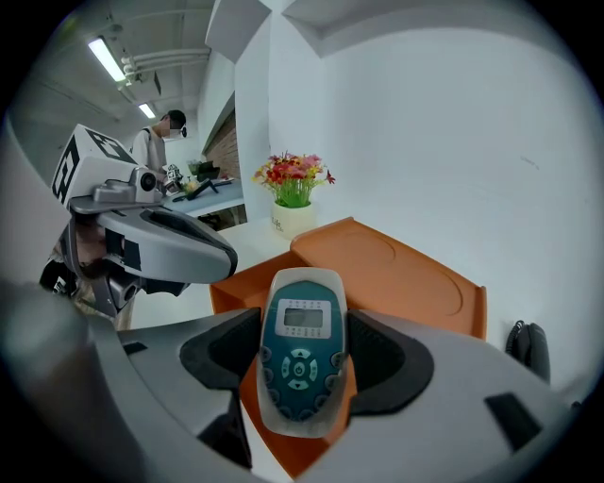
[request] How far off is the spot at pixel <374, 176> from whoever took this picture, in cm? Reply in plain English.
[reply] About 35.2 cm from the camera.
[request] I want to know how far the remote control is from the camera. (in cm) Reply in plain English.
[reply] It's roughly 6.4 cm from the lens.
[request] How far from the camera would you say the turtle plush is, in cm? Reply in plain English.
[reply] I don't see the turtle plush anywhere in the frame.
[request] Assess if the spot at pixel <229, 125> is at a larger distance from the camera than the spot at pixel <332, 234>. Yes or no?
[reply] Yes
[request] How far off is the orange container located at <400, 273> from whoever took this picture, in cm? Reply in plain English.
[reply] Approximately 15.3 cm.
